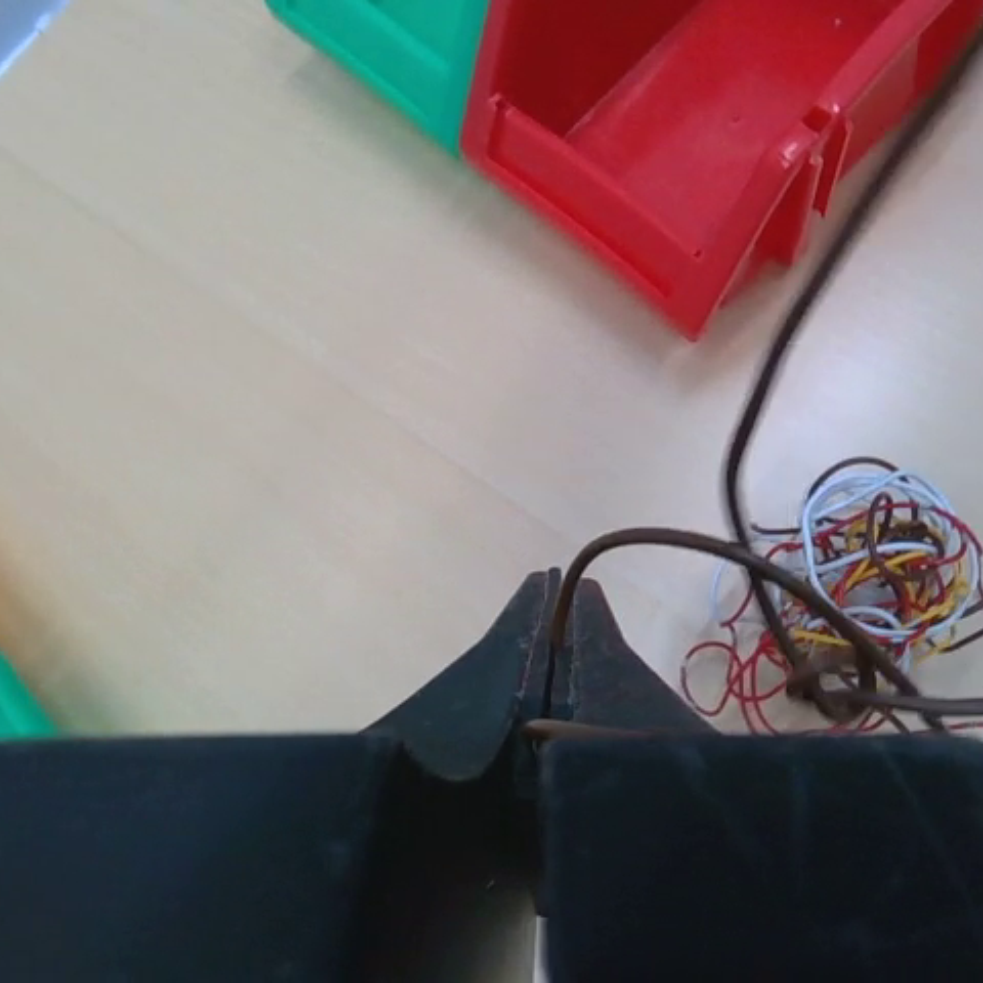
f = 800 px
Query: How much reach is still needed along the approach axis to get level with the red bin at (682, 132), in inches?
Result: The red bin at (682, 132): 9.2 inches.
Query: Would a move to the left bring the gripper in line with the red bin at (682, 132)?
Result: Nope
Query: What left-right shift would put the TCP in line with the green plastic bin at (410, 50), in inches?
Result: 2.4 inches to the left to line up with the green plastic bin at (410, 50).
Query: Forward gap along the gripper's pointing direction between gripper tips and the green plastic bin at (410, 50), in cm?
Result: About 23.6 centimeters along the axis.
